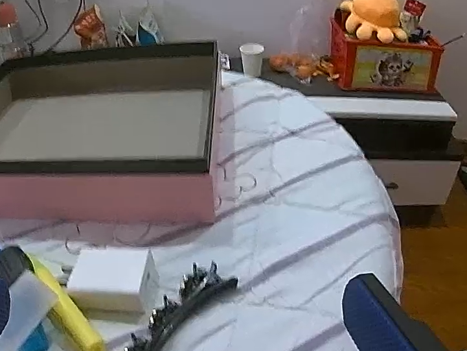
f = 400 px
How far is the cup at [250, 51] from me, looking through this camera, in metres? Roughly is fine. 1.16m.
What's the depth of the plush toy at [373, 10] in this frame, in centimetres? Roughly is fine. 97cm.
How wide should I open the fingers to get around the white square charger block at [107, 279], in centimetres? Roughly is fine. 6cm.
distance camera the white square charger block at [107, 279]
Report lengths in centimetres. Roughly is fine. 24cm.
